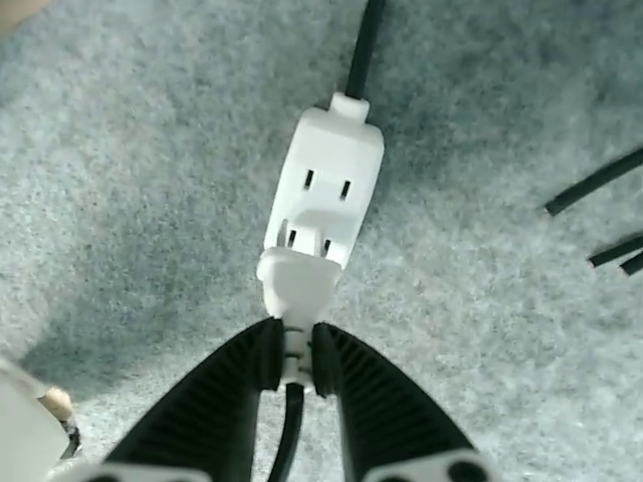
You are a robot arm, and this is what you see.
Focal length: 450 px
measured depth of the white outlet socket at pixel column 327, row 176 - 13.6 cm
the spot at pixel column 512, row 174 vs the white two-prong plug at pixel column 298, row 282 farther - the spot at pixel column 512, row 174
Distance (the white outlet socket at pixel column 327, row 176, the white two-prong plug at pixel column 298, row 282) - 3.3 cm
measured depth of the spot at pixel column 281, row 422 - 21.2 cm
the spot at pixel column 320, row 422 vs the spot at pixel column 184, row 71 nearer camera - the spot at pixel column 184, row 71
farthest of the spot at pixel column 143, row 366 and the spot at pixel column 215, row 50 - the spot at pixel column 143, row 366
